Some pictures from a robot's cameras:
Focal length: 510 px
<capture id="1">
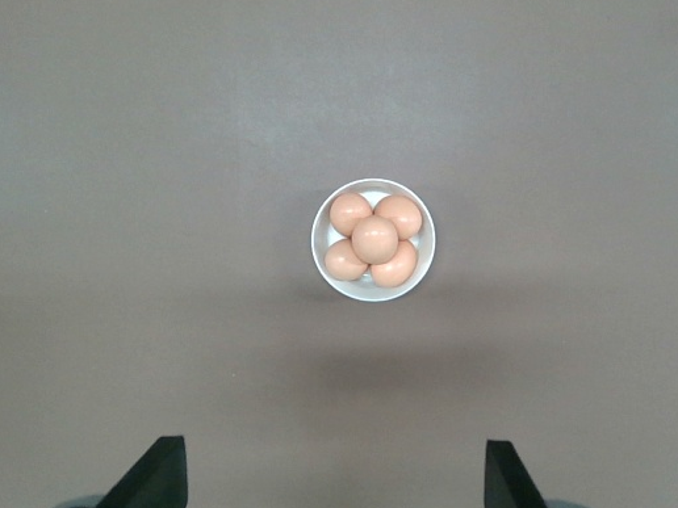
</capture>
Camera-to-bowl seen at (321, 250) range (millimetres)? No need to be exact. 509 mm
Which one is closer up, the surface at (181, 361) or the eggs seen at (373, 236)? the eggs seen at (373, 236)
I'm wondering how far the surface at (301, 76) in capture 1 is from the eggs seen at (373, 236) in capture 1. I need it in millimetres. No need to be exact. 185 mm
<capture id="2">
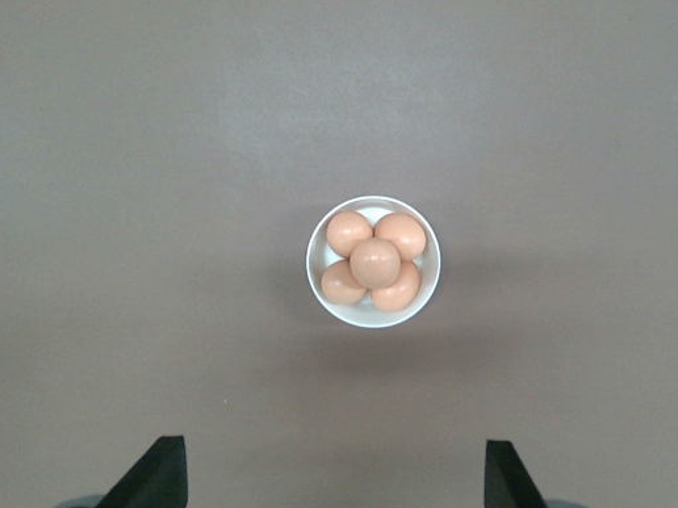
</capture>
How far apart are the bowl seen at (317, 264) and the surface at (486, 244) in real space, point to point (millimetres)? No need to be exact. 167 mm
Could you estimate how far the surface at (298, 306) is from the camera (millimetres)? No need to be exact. 512 mm
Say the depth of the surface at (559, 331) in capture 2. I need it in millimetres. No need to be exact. 500 mm
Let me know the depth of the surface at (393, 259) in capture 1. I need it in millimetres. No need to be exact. 494 mm
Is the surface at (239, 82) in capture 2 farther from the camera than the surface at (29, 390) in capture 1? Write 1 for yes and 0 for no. 0
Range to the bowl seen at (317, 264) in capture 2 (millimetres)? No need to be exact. 473 mm
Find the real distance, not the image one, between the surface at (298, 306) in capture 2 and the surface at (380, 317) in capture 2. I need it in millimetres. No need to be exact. 90 mm
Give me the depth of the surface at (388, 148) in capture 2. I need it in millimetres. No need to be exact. 484 mm
